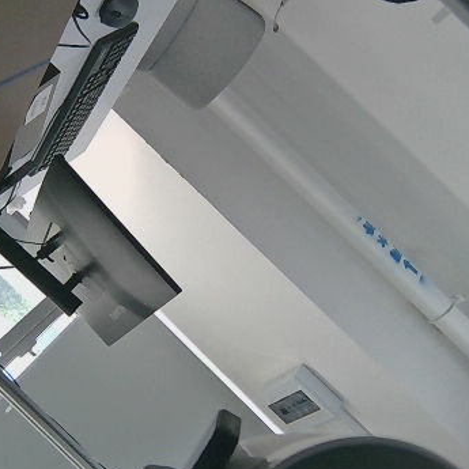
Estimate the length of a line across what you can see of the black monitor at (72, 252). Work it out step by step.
Actual span ≈ 30.6 cm
Opposite edges: (34, 210), (137, 324)
Apparent span = √((137 − 34)² + (324 − 210)²) = 154 px
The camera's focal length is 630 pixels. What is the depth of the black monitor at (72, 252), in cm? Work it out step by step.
Depth = focal length × actual span / apparent span = 630 × 30.6 / 154 = 125.2 cm
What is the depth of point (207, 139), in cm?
257.1
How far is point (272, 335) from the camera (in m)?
2.687
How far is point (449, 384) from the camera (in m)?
2.553
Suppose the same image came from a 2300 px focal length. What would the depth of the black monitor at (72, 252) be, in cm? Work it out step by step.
Depth = focal length × actual span / apparent span = 2300 × 30.6 / 154 = 457.0 cm
